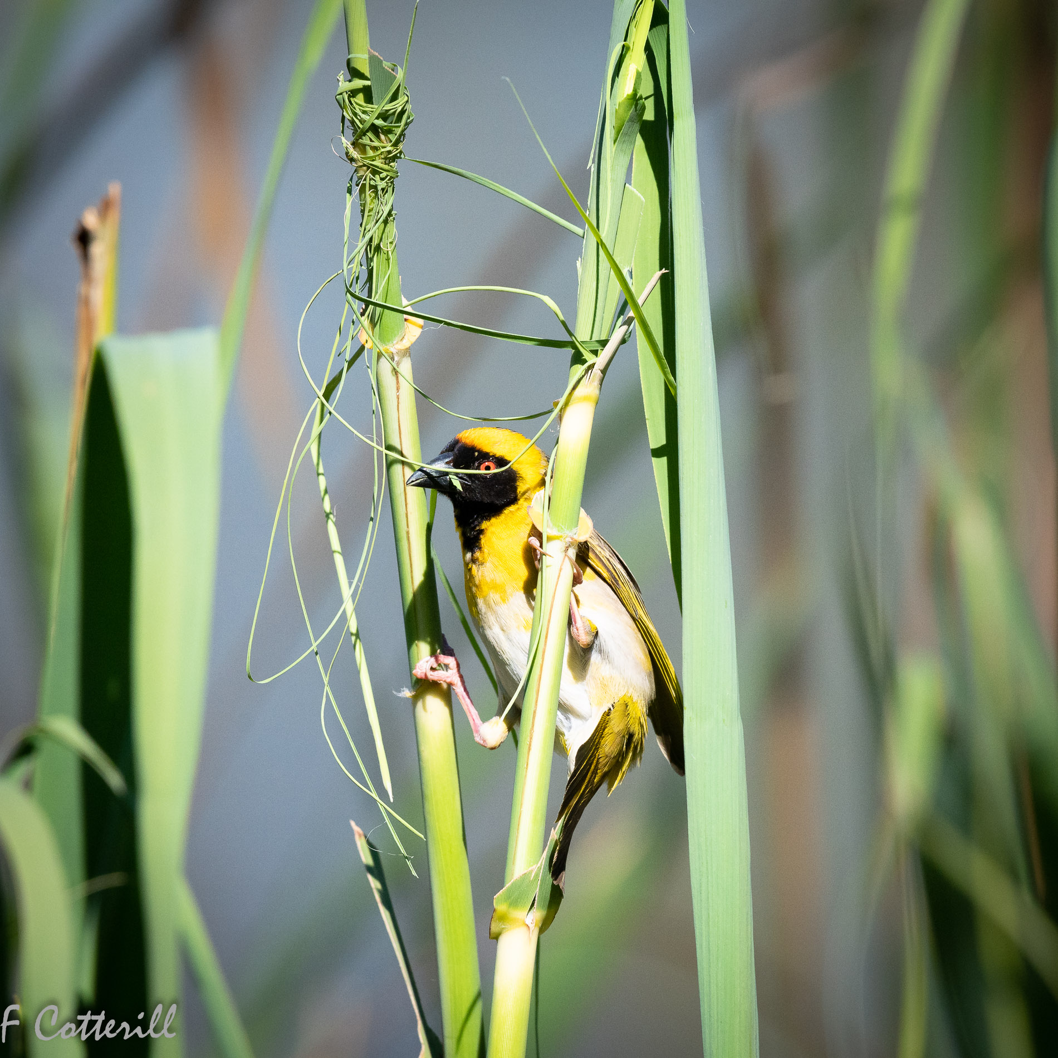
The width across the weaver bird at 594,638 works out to 0.06 metres.
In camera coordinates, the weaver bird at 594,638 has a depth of 0.21 metres.
